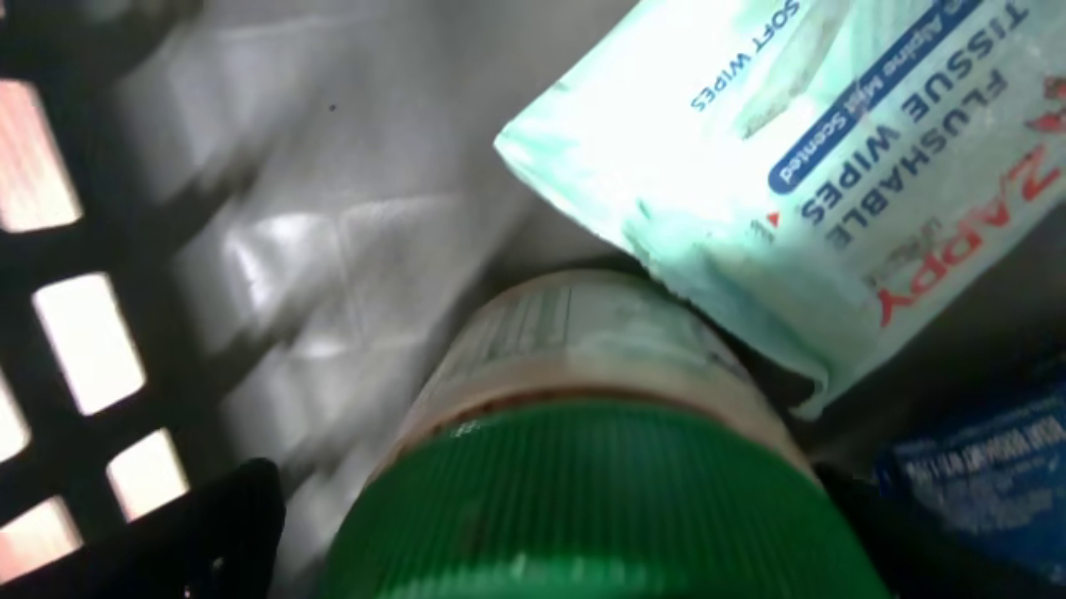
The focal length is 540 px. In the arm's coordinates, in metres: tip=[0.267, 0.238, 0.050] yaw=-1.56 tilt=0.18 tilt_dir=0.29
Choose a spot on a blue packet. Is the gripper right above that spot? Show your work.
Blue packet: pixel (983, 475)
Spot straight below the gripper: (540, 405)
Offset right in the picture ~ 0.082 m
Offset up in the picture ~ 0.001 m
Picture right, in the arm's axes = (cos(yaw), sin(yaw)) = (cos(-1.56), sin(-1.56)) = (0.011, -1.000)
Picture up, in the arm's axes = (-sin(yaw), cos(yaw)) = (1.000, 0.011)
Move = offset right * picture right + offset up * picture up = 0.082 * (0.011, -1.000) + 0.001 * (1.000, 0.011) = (0.002, -0.082) m
New position = tip + move = (0.267, 0.238) + (0.002, -0.082) = (0.269, 0.156) m
Length of the move = sqrt(0.002**2 + (-0.082)**2) = 0.082 m
Lined up (within 0.02 m)? 0.082 >= 0.02, so no
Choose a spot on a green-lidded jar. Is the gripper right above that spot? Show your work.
Green-lidded jar: pixel (582, 483)
Spot straight below the gripper: (540, 405)
Offset right in the picture ~ 0.007 m
Offset up in the picture ~ 0.028 m, ignoring height (the point only appears below the landing spot because of the viewpoint)
Picture right, in the arm's axes = (cos(yaw), sin(yaw)) = (cos(-1.56), sin(-1.56)) = (0.011, -1.000)
Picture up, in the arm's axes = (-sin(yaw), cos(yaw)) = (1.000, 0.011)
Move = offset right * picture right + offset up * picture up = 0.007 * (0.011, -1.000) + 0.028 * (1.000, 0.011) = (0.028, -0.007) m
New position = tip + move = (0.267, 0.238) + (0.028, -0.007) = (0.295, 0.231) m
Length of the move = sqrt(0.028**2 + (-0.007)**2) = 0.029 m
Lined up (within 0.02 m)? 0.029 >= 0.02, so no
